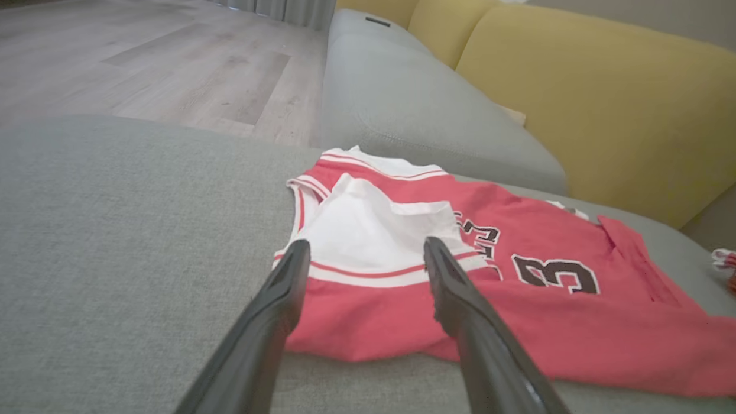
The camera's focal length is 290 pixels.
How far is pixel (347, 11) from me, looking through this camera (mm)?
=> Looks like 2115 mm.
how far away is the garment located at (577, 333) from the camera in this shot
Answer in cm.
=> 19.9 cm from the camera.
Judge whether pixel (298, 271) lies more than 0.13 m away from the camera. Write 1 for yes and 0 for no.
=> 0
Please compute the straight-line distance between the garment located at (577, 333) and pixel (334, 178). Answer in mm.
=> Approximately 236 mm.
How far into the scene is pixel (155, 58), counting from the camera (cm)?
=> Looks like 140.7 cm.
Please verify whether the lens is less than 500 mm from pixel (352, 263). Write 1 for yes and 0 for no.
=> 1
